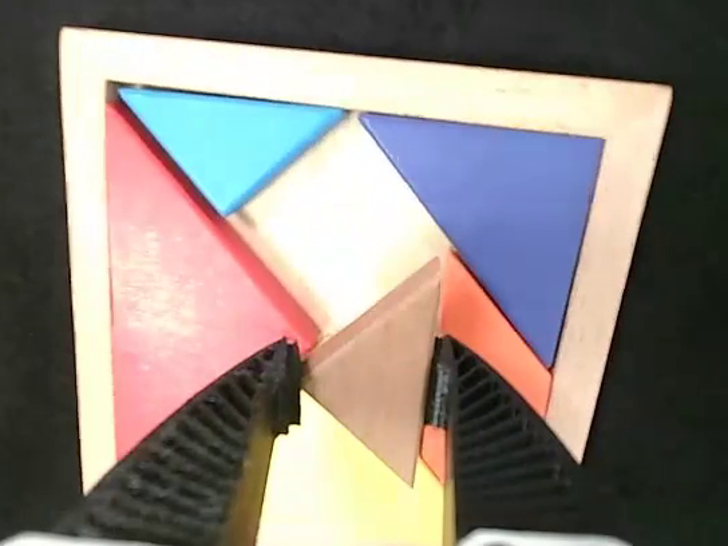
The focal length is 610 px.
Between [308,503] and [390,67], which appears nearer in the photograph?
[390,67]

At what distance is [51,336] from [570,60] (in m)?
0.141

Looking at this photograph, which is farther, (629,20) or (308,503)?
(308,503)

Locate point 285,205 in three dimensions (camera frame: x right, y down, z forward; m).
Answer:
(-0.018, -0.016, 0.140)

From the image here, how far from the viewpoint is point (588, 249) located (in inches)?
5.18

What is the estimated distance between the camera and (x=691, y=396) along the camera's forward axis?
14.1 centimetres

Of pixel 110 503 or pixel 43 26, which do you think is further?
pixel 43 26

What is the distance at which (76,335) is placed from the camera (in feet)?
0.502

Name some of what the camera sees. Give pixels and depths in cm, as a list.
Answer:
- red triangle (174, 291): 14.4 cm
- light blue triangle (236, 134): 13.5 cm
- square wooden tray (368, 80): 13.0 cm
- brown triangle (382, 371): 11.8 cm

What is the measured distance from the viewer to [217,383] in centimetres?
11.2

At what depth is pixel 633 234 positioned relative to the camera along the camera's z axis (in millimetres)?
129

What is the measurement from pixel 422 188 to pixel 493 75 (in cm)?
2.7

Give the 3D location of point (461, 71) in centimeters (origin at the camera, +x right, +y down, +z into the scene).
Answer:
(2.0, -4.1, 12.6)

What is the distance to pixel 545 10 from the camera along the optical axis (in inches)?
4.87

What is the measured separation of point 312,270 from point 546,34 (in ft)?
0.233

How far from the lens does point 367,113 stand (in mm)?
131

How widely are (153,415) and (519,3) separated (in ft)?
0.422

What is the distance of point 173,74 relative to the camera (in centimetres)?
13.5
